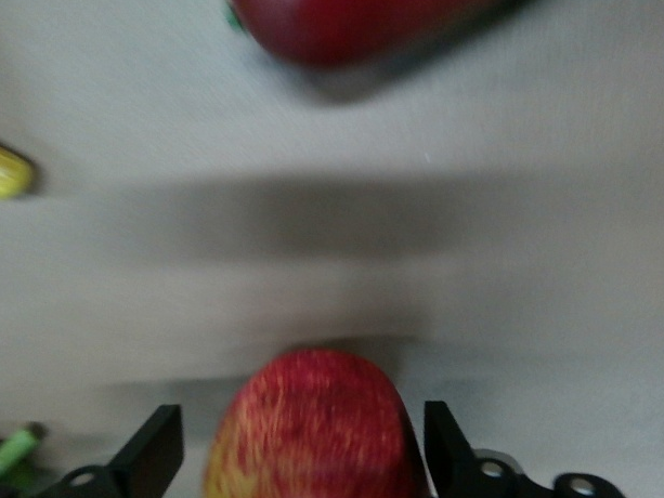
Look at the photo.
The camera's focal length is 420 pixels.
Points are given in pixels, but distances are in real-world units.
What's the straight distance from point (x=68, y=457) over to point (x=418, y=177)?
I'd say 18.3 cm.
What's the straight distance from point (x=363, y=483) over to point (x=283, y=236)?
I'd say 7.9 cm.
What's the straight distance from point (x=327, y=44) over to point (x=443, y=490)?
I'd say 12.1 cm.
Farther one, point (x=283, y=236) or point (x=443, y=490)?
It would be point (x=283, y=236).
